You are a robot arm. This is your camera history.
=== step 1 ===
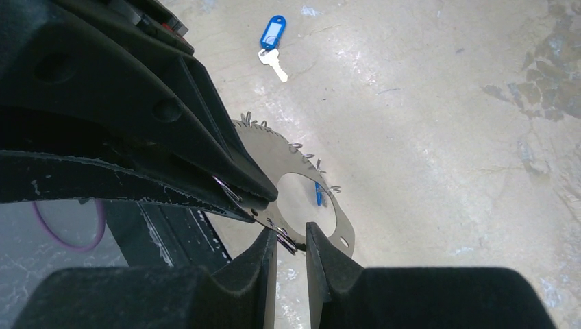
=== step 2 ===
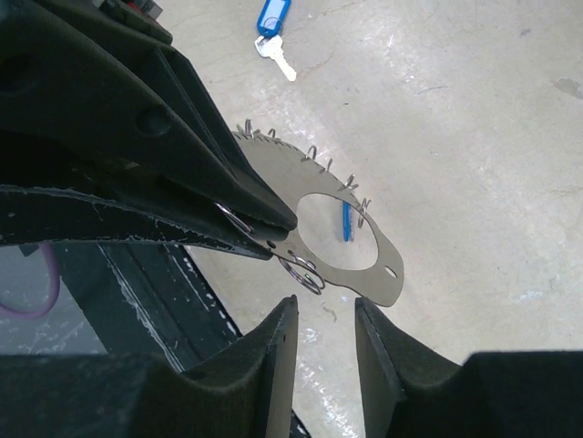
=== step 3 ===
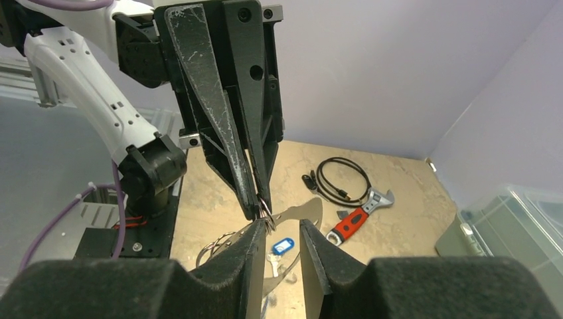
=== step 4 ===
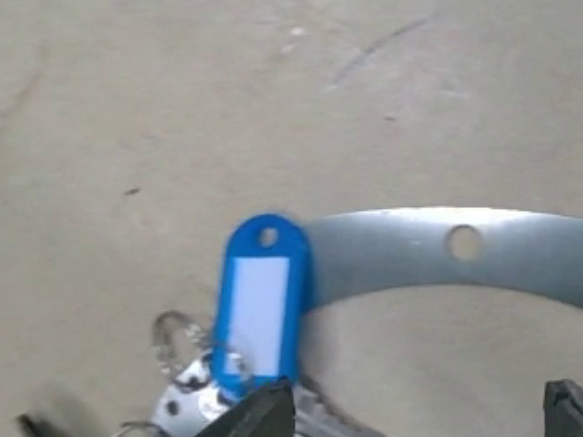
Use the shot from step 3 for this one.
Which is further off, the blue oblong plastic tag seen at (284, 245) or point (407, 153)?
point (407, 153)
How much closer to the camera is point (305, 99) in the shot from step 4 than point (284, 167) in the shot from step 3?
49.1 cm
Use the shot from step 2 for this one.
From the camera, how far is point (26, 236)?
approximately 9.9 cm
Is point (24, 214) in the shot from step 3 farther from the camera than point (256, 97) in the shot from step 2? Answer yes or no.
yes
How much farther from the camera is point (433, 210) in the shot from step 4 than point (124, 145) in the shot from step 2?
9.9 cm
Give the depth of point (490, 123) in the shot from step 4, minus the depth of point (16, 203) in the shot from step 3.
-26.0 cm
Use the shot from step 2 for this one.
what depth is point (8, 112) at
approximately 7.2 cm
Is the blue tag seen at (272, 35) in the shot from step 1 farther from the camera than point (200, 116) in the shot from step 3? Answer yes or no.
yes
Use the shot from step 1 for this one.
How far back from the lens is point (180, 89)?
approximately 12.4 cm
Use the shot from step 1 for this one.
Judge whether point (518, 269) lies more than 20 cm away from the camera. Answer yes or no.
yes
